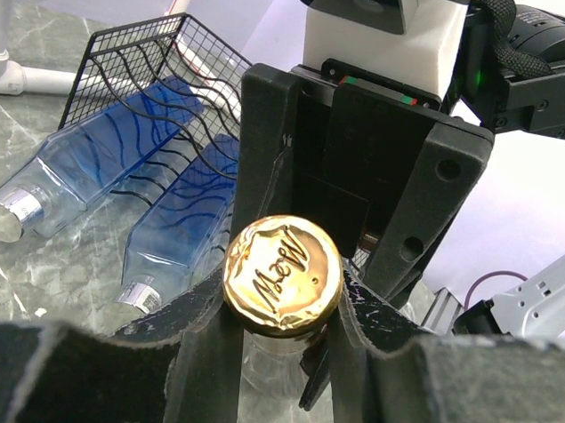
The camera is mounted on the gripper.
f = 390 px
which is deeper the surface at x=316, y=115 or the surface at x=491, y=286 surface at x=491, y=286
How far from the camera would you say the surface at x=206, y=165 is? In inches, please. 17.0
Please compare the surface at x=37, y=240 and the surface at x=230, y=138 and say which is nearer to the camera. surface at x=37, y=240
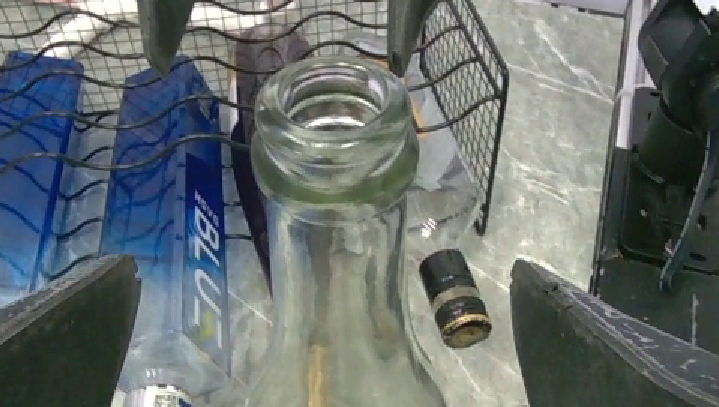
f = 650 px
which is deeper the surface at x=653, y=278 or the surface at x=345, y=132 surface at x=653, y=278
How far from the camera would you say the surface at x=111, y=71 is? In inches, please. 24.5
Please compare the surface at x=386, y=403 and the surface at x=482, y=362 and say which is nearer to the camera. surface at x=386, y=403
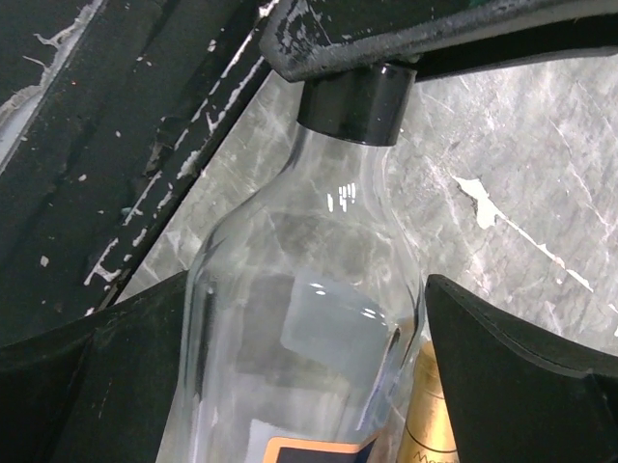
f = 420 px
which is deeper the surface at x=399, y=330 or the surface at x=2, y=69 surface at x=2, y=69
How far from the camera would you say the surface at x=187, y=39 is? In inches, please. 6.8
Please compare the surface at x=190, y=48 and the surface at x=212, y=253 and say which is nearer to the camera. surface at x=212, y=253
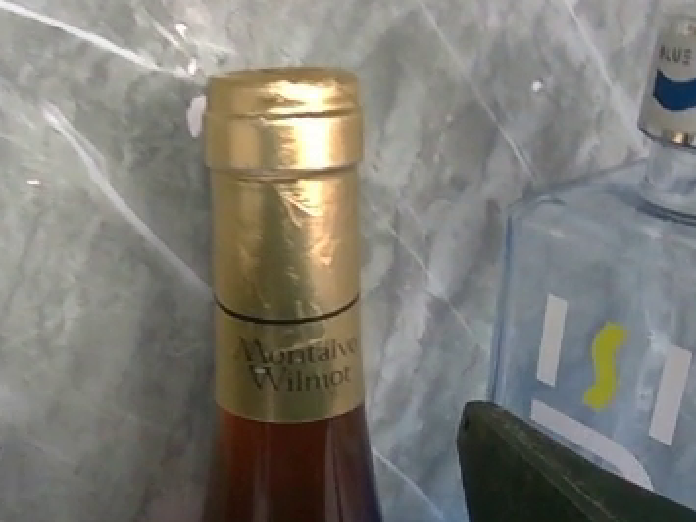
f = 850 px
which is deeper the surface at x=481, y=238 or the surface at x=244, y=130 surface at x=481, y=238
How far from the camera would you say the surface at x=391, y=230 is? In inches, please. 8.3
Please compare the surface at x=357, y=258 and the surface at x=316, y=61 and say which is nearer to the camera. surface at x=357, y=258
